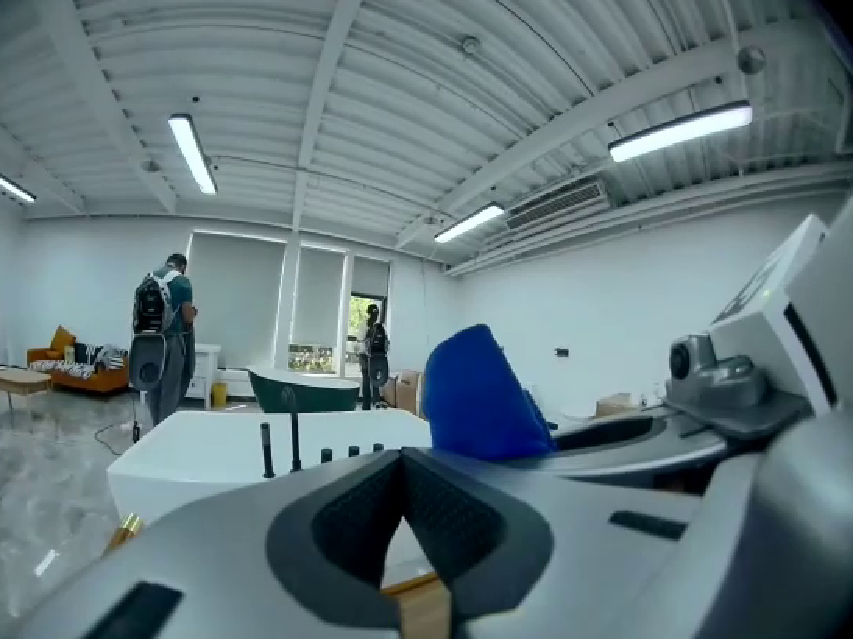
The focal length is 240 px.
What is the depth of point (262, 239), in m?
3.287
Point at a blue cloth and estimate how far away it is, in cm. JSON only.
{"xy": [479, 410], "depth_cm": 10.6}
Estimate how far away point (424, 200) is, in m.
2.856
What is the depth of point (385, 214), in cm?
326.2
